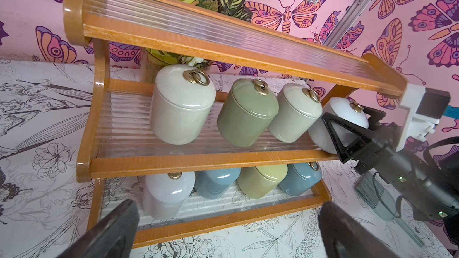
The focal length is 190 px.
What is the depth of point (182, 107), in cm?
20.5
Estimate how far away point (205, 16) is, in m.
0.23
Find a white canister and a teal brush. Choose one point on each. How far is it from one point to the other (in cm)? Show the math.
White canister: pixel (298, 101), depth ≈ 29.6 cm
Teal brush: pixel (364, 185), depth ≈ 55.7 cm
Gap across the image ≈ 37.2 cm
Depth gap = 55.7 − 29.6 = 26.1 cm
Total distance = √(gap across the image² + depth gap²) = √(37.2² + 26.1²) = 45.4 cm
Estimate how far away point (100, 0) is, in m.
0.16
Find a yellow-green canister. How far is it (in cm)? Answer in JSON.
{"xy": [258, 179], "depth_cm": 35.9}
